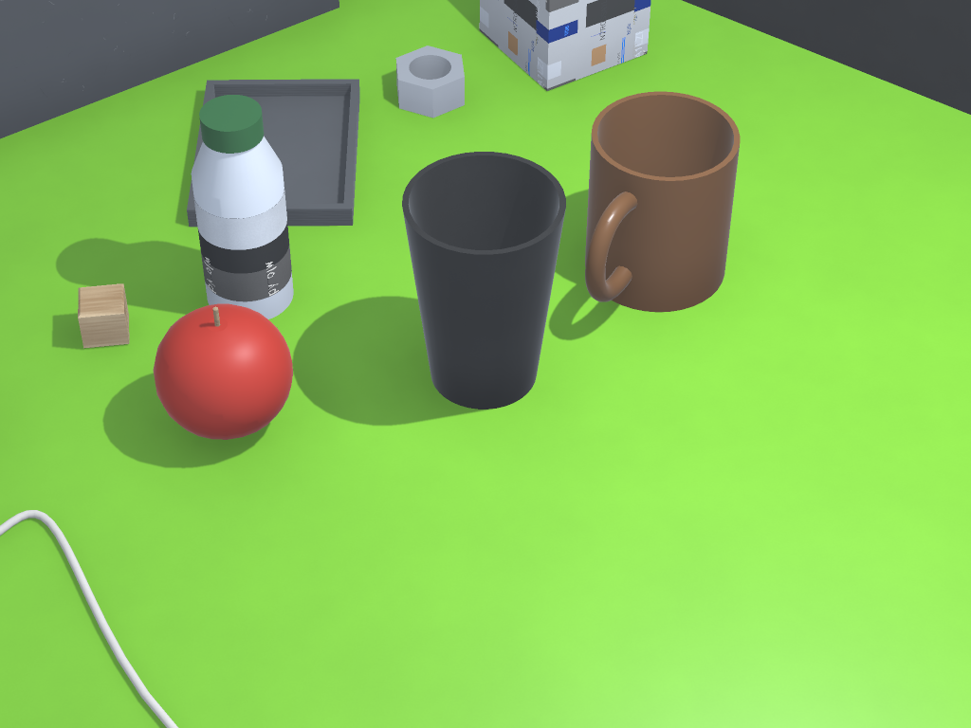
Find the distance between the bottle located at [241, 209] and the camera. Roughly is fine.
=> Depth: 0.94 m.
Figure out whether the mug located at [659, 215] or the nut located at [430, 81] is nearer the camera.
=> The nearer one is the mug.
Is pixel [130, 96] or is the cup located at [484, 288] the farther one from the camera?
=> Looks like pixel [130, 96].
